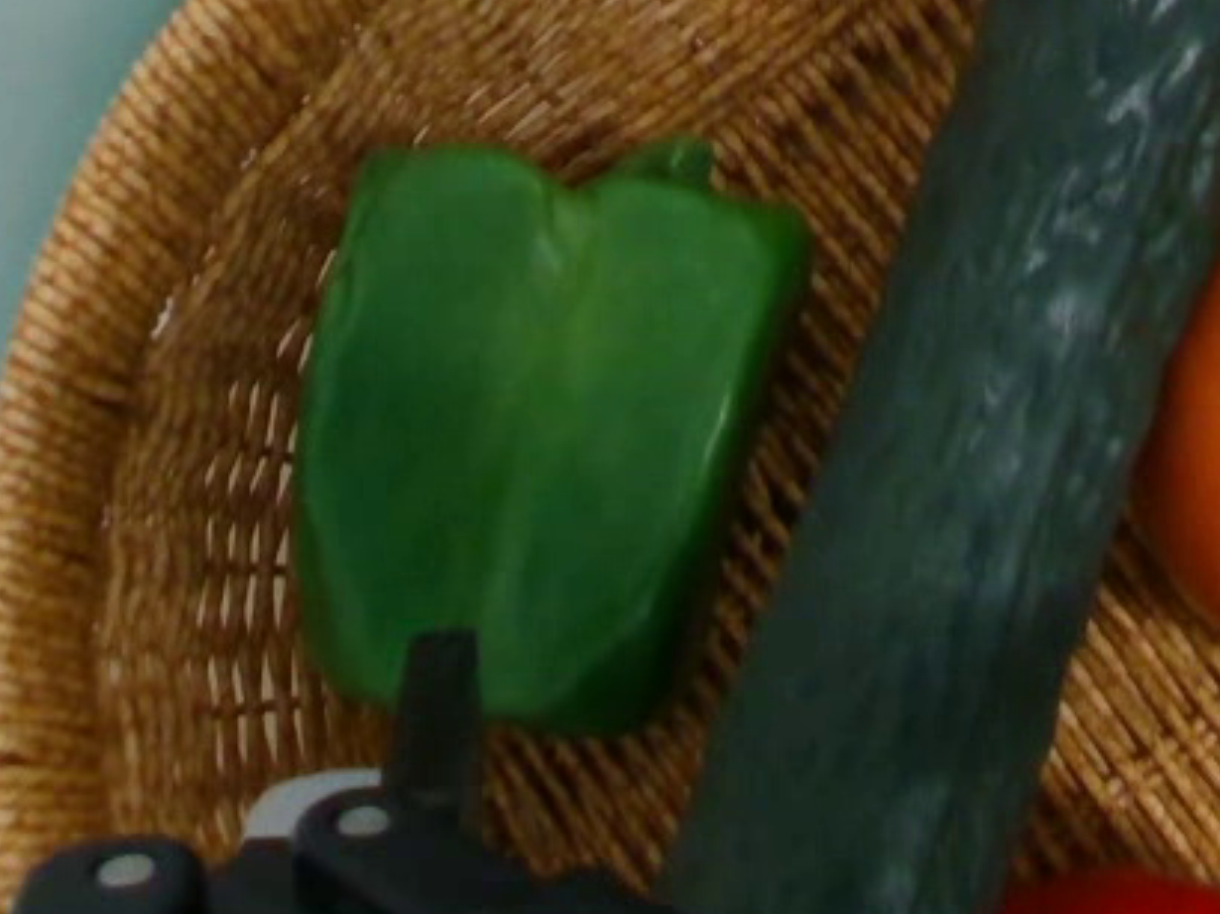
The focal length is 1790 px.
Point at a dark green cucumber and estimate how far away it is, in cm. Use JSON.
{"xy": [879, 745], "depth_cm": 19.6}
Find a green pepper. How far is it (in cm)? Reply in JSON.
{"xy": [540, 370], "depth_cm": 22.3}
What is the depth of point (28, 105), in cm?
49.7
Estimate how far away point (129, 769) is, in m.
0.248
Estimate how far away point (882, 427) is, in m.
0.203
